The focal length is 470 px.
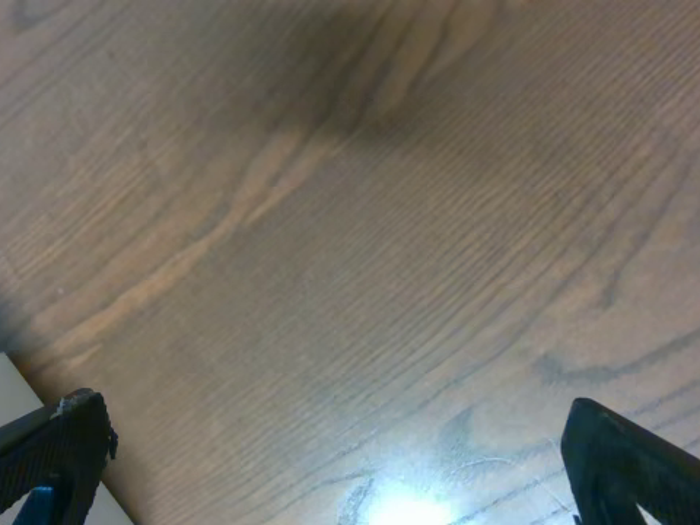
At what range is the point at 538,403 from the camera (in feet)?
0.94

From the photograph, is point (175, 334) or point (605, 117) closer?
point (605, 117)

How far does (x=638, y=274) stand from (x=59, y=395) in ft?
1.31

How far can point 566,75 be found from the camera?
297mm

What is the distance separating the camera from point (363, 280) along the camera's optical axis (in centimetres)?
30.9

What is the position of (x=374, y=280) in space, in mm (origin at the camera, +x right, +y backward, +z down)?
(15, -308, 12)

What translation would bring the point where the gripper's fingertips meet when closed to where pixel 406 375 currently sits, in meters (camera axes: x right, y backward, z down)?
(0.040, -0.206, 0.037)

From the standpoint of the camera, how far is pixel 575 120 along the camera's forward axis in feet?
0.96

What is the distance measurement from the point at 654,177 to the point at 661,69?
2.58 inches

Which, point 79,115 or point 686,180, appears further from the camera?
point 79,115

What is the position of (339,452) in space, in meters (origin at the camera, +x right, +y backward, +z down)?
(-0.007, -0.305, 0.123)

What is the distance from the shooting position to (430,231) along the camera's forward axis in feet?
1.00

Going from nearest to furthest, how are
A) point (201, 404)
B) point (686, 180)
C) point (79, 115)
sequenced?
1. point (686, 180)
2. point (201, 404)
3. point (79, 115)

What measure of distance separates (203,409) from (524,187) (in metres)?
0.26

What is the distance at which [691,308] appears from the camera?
27.7cm

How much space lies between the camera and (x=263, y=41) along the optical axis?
0.33 meters

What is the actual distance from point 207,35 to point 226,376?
0.25 meters

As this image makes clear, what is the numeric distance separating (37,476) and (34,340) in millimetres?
336

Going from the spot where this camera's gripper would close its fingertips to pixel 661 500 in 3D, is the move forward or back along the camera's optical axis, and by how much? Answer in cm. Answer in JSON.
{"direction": "back", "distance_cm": 2.6}

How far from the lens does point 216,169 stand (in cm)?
33.1

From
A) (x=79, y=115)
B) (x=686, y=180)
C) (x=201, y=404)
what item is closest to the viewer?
(x=686, y=180)

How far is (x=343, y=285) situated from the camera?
0.31 metres

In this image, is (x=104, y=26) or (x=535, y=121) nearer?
(x=535, y=121)

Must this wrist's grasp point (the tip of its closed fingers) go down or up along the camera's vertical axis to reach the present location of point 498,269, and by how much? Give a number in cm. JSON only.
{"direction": "up", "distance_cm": 3.0}

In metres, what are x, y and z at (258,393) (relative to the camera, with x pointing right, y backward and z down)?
(-0.061, -0.316, 0.088)

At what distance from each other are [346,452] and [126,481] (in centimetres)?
16.2

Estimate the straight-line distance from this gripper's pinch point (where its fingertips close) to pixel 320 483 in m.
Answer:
0.24
